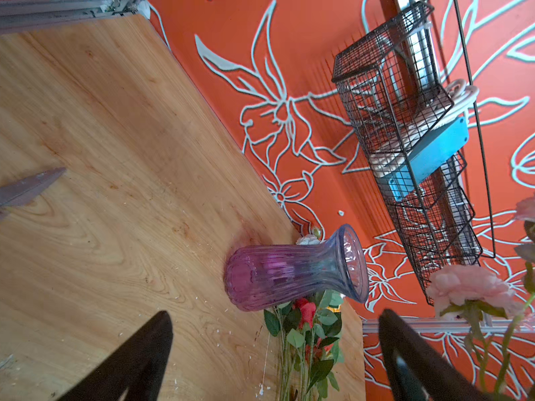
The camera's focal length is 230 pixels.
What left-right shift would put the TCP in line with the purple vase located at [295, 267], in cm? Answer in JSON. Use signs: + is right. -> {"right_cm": 3.5}
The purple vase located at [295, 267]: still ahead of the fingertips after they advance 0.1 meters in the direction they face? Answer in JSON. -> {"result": true}
